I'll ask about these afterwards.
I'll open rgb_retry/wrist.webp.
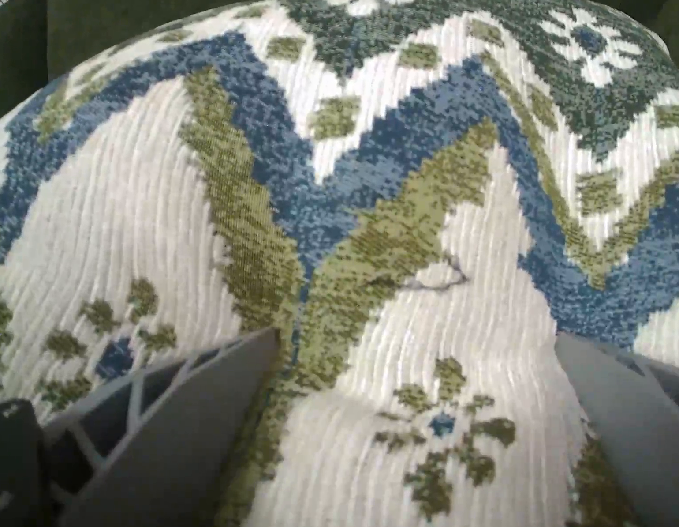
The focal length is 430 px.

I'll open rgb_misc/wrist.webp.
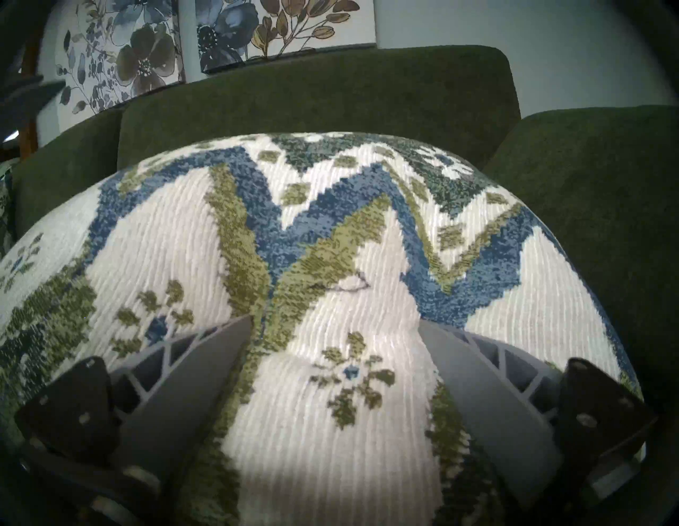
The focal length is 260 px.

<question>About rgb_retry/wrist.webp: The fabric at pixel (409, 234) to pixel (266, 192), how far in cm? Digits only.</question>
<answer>3.9</answer>
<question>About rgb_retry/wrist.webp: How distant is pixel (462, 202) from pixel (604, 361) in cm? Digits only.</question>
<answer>4.9</answer>
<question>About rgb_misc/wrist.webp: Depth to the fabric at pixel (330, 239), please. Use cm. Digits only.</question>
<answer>10.8</answer>
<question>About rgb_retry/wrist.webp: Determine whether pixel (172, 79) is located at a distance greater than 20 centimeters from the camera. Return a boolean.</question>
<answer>False</answer>
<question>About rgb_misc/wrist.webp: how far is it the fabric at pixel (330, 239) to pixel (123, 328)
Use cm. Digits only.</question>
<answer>8.8</answer>
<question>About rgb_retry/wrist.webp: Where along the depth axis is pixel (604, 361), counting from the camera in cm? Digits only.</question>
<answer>7.9</answer>
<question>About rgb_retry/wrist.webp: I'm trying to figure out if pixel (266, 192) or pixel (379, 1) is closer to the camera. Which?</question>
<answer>pixel (266, 192)</answer>
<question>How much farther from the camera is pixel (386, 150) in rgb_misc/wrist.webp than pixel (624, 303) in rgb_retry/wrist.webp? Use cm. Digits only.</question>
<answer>3.9</answer>
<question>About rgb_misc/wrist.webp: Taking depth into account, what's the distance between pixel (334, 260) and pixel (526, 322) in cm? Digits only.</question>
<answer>8.0</answer>
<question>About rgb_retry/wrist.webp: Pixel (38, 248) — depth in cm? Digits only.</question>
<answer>10.7</answer>
